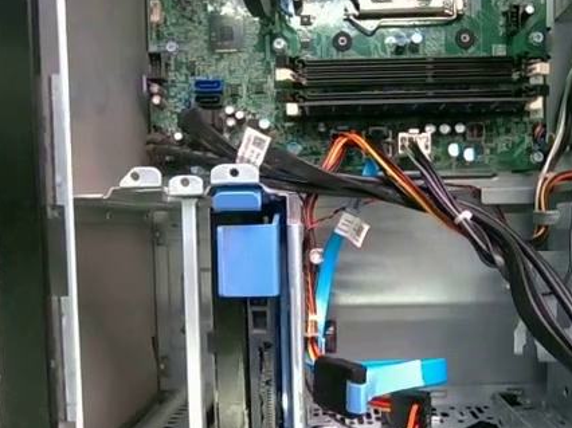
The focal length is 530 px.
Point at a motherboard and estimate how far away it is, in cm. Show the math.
Pixel: (396, 36)
Edges: (149, 51), (545, 51)
Size in the image = 545 - 149 = 396 px
Actual size: about 24.2 cm
Depth = focal length * actual size / size in the image = 530 * 24.2 / 396 = 32.4 cm
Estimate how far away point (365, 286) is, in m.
0.351
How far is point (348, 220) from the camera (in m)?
0.294
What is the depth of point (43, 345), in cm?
18.0
